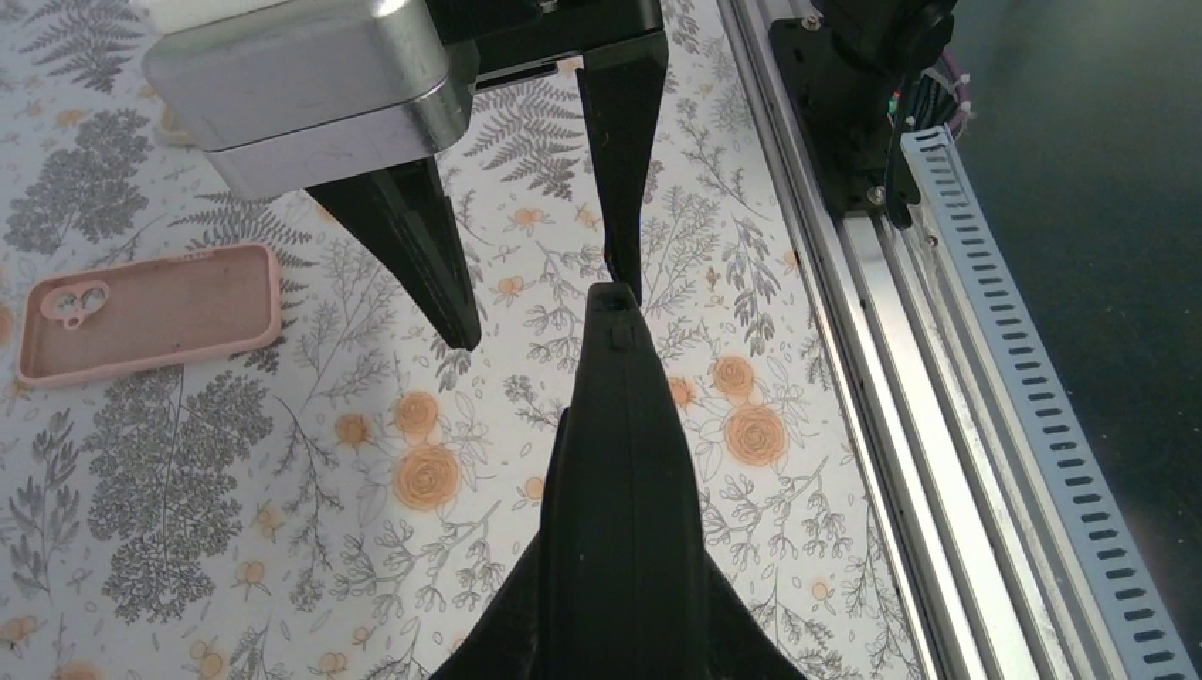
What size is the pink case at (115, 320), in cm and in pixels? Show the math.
Physical size ~ 15.9 cm
Opposite edges: (21, 337), (279, 292)
Size in the image = sqrt((279 - 21)**2 + (337 - 292)**2) = 262 px
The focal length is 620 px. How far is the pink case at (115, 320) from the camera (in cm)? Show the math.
Distance from the camera = focal length * physical size / size in the image = 620 * 15.9 / 262 = 37.6 cm
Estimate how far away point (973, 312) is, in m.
0.43
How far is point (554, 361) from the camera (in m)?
0.40
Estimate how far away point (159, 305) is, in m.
0.40
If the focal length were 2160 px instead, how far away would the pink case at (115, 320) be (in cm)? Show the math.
Distance from the camera = focal length * physical size / size in the image = 2160 * 15.9 / 262 = 131.1 cm
